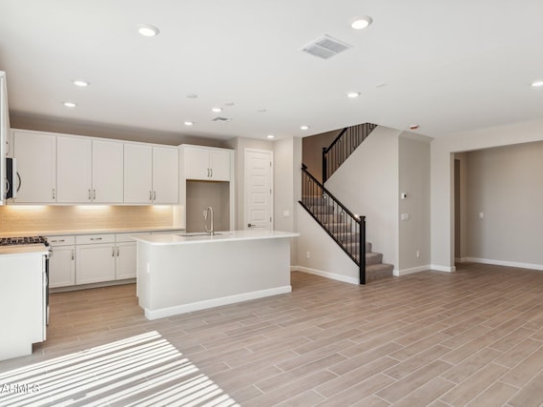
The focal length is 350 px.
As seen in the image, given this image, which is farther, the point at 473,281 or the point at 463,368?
the point at 473,281

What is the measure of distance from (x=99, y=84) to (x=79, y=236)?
2.88 metres

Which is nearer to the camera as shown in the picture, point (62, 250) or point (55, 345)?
point (55, 345)

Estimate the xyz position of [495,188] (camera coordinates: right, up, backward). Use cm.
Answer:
(534, 36, -822)

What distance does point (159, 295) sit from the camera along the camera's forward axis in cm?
450

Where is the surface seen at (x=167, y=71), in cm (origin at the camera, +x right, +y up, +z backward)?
(-113, 145, -381)

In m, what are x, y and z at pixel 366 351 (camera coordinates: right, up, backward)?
(0.94, -1.46, -3.43)

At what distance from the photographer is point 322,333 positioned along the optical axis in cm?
393

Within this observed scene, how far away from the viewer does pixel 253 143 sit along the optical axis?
765 cm

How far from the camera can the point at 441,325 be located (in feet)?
13.6

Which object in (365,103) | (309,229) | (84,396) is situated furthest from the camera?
(309,229)

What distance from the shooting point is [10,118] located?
575cm

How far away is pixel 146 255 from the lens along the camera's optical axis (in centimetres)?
460

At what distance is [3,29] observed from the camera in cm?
293

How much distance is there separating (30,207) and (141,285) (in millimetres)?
2904

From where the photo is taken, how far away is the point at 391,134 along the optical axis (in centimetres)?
708

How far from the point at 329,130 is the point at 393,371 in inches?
188

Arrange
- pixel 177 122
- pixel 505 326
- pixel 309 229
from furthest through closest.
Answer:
pixel 309 229 > pixel 177 122 > pixel 505 326

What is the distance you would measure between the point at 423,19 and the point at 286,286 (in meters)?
4.23

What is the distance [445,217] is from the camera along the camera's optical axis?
7.51m

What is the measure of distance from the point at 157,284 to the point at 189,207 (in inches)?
123

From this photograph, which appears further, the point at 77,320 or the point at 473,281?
the point at 473,281

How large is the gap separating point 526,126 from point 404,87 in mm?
3482
